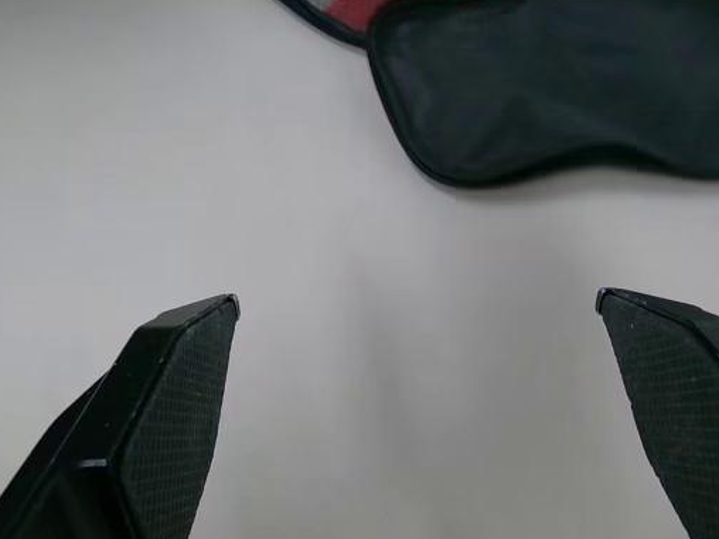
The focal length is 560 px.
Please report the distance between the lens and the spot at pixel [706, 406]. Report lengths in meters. Roughly 0.07 m.
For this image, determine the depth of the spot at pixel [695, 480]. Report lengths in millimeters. Close to 74 mm.
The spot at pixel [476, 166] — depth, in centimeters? 25 cm.
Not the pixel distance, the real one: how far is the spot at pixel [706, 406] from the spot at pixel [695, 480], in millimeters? About 11 mm.
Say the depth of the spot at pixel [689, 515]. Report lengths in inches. Estimated at 3 in.
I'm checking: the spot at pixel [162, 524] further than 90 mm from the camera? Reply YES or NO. NO
